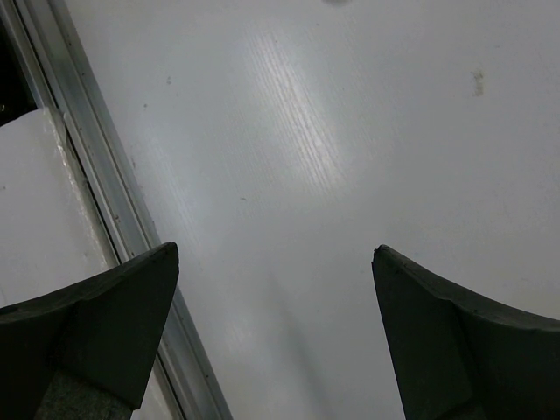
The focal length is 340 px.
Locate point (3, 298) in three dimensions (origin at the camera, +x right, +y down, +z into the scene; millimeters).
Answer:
(-349, 112, 418)

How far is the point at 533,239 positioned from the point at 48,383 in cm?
40.2

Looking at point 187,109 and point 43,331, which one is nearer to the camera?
point 43,331

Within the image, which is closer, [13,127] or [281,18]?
[281,18]

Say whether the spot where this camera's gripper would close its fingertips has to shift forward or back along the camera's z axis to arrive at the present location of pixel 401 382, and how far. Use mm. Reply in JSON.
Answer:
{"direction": "back", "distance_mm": 38}

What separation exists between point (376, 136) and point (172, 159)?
22.9 centimetres

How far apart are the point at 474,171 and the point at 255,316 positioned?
27.7 centimetres

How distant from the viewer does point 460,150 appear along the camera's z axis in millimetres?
353

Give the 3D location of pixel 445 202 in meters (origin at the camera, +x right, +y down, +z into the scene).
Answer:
(0.164, -0.005, 0.354)

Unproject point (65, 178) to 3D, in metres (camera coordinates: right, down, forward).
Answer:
(-0.266, -0.034, 0.406)

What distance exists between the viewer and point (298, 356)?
1.214 ft

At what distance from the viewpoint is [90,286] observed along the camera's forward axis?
0.095m

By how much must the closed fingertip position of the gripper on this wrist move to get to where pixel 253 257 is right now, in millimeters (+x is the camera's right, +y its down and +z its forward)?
(-32, 36, 230)

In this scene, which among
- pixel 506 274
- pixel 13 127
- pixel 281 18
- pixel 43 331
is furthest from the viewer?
pixel 13 127

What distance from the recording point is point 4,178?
1.364ft

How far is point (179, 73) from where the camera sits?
39.5 cm

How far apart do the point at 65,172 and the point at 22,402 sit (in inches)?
16.11

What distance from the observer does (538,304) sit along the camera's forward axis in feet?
1.116

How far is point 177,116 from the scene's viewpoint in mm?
394

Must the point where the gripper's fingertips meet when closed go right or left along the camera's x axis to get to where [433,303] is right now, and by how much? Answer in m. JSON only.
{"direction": "right", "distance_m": 0.043}

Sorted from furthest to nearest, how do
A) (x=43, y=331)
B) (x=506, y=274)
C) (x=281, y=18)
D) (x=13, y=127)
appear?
(x=13, y=127) > (x=281, y=18) > (x=506, y=274) > (x=43, y=331)

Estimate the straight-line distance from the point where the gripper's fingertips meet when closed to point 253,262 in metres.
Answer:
0.235

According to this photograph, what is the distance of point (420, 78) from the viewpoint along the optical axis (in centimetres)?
36.0

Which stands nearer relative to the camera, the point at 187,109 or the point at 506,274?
the point at 506,274

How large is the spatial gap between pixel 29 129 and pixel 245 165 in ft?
0.893

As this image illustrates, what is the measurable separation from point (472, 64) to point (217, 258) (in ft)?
1.121

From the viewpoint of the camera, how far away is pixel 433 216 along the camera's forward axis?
13.98 inches
